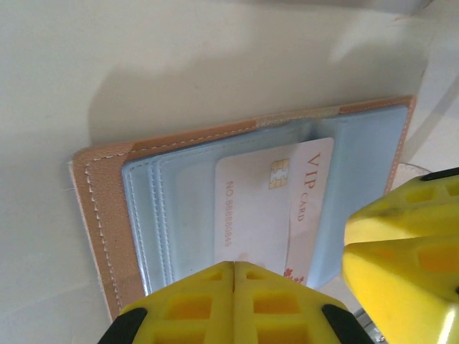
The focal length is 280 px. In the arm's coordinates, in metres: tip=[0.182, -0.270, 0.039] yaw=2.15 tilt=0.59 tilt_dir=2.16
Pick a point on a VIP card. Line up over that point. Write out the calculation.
VIP card: at (309, 186)
Where the gripper would land: (215, 255)
Offset right in the image ~ 0.045 m
Offset up in the image ~ 0.015 m
Image right, in the arm's axes = (cos(yaw), sin(yaw)) = (cos(2.15), sin(2.15)) = (-0.547, 0.837)
Image up, in the arm's axes = (-sin(yaw), cos(yaw)) = (-0.837, -0.547)
Move = offset right * image right + offset up * image up = 0.045 * (-0.547, 0.837) + 0.015 * (-0.837, -0.547) = (-0.037, 0.029) m
Goal = tip + move = (0.182, -0.270) + (-0.037, 0.029) = (0.145, -0.241) m
Length of the move = sqrt((-0.037)**2 + 0.029**2) = 0.047 m
Lined up already (within 0.02 m)? 0.047 >= 0.02, so no
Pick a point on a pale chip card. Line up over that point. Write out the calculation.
Pale chip card: at (248, 215)
Where the gripper would land: (215, 255)
Offset right in the image ~ 0.014 m
Offset up in the image ~ 0.012 m
Image right, in the arm's axes = (cos(yaw), sin(yaw)) = (cos(2.15), sin(2.15)) = (-0.547, 0.837)
Image up, in the arm's axes = (-sin(yaw), cos(yaw)) = (-0.837, -0.547)
Move = offset right * image right + offset up * image up = 0.014 * (-0.547, 0.837) + 0.012 * (-0.837, -0.547) = (-0.018, 0.005) m
Goal = tip + move = (0.182, -0.270) + (-0.018, 0.005) = (0.164, -0.265) m
Length of the move = sqrt((-0.018)**2 + 0.005**2) = 0.019 m
Lined up already (within 0.02 m)? 0.019 < 0.02, so yes
